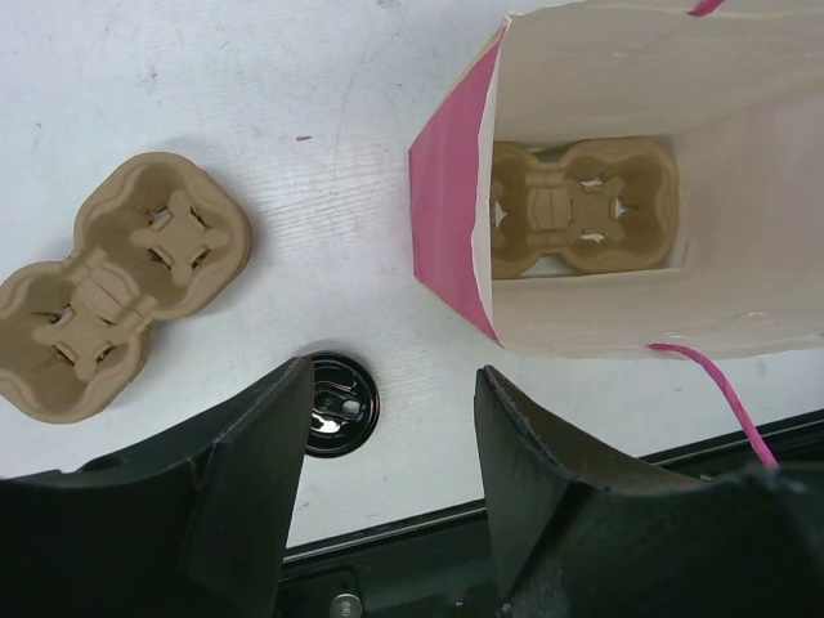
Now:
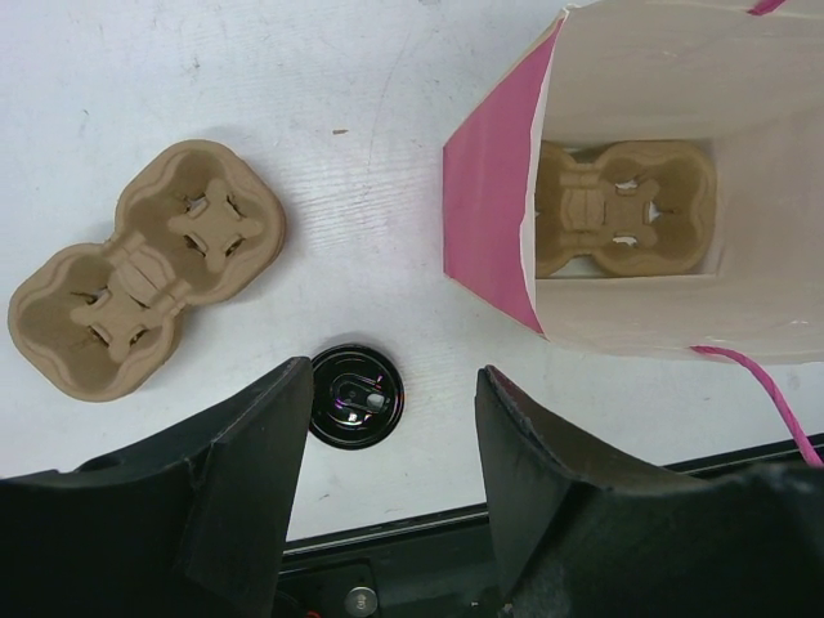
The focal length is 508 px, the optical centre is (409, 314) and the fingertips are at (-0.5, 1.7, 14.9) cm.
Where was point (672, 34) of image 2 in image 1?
[620, 40]
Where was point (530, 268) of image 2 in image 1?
[485, 275]
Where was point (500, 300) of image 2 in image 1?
[461, 306]
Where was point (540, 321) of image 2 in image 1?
[494, 328]
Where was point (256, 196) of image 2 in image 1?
[219, 207]
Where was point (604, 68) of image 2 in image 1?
[558, 73]
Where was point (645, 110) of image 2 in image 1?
[604, 110]
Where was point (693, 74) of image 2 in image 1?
[646, 75]
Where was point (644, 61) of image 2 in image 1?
[596, 65]
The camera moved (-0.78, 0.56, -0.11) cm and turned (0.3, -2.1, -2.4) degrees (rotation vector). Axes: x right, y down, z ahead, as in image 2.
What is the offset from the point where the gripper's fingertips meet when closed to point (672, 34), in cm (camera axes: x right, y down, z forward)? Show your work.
Same point in image 1: (620, 40)
Lens distortion: small
Corrected for the turn = (620, 40) rotated by (-0.3, 2.1, 2.4) degrees = (653, 49)
Parallax in x = 653 - 672 = -19 px
Pixels from centre = 653 - 409 = 244 px
Depth = (focal length * move right - pixels from centre * move ahead) / parallax = (508 * (-0.78) - 244 * (-0.11)) / (-19) = (-396.24 - (-26.84)) / (-19) = -369.4 / (-19) = 19.4 cm
Right of the camera: about 10.2 cm
Down from the camera: about -10.9 cm
From the fingertips = (right, down, depth) - fingertips = (10.2, -10.9, 19.4) - (-0.5, 1.7, 14.9) = (10.7, -12.6, 4.5) cm
Between the fingers? no
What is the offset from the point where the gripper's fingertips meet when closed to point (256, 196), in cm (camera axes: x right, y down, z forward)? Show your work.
Same point in image 1: (219, 207)
Lens distortion: small, but the parallax is too slight for a reliable depth
Depth: about 36.2 cm
Right of the camera = (x - centre x) * depth / focal length = (256 - 409) * 36.2 / 508 = -10.9 cm
Down from the camera = (y - centre y) * depth / focal length = (196 - 314) * 36.2 / 508 = -8.4 cm
From the fingertips = (right, down, depth) - fingertips = (-10.9, -8.4, 36.2) - (-0.5, 1.7, 14.9) = (-10.4, -10.1, 21.3) cm
Between the fingers? no
